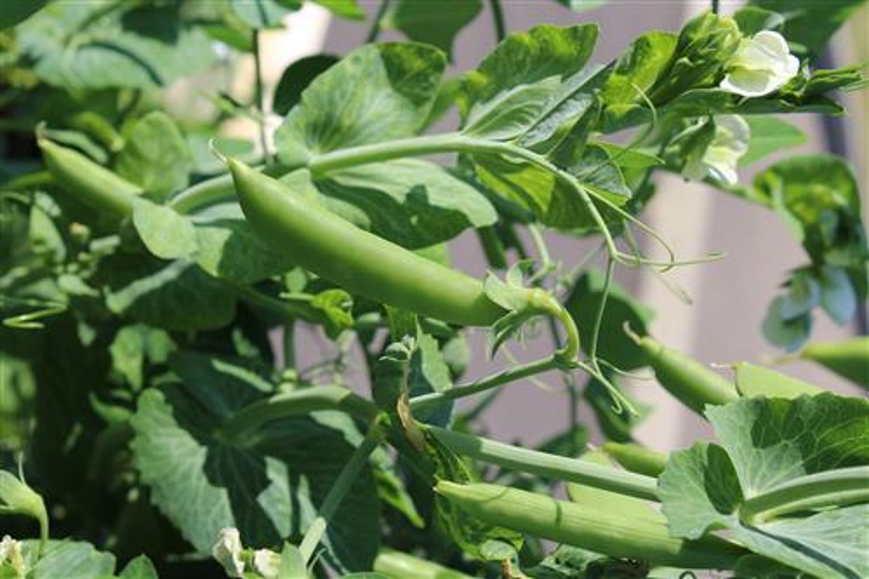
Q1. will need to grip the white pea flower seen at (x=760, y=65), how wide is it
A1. 19 mm.

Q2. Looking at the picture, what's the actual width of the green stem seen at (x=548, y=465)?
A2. 5 mm.

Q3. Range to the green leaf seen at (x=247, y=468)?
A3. 556 mm.

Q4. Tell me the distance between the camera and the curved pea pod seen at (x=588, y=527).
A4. 450 mm.

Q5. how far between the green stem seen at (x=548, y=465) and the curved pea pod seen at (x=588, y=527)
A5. 17 mm.

